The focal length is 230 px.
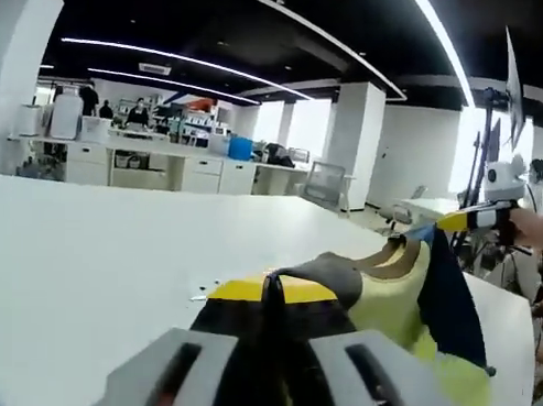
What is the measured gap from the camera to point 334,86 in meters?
4.395

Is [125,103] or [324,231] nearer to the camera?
[324,231]

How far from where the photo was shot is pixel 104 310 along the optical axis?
0.238m

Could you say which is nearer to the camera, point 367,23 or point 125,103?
point 367,23

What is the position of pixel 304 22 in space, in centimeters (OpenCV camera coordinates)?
(42.7, -223.8, 224.2)

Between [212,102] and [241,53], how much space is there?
1.720 metres

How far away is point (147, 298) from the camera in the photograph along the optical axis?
0.974ft

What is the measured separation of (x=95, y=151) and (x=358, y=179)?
416.2 centimetres

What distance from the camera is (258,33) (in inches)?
114.38

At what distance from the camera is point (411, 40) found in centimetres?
209.4

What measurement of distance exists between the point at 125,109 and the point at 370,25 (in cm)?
589.3

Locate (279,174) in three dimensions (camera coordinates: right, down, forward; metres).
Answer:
(0.101, -0.374, 3.026)

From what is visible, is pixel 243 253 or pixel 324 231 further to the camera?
pixel 324 231

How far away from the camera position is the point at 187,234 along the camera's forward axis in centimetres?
53.4

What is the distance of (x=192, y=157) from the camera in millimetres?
2150

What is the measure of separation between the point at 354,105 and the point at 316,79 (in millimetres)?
1120

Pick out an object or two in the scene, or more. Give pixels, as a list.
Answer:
- white table (72, 283)
- yellow-green garment (391, 305)

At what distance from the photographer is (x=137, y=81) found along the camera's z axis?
4.767m
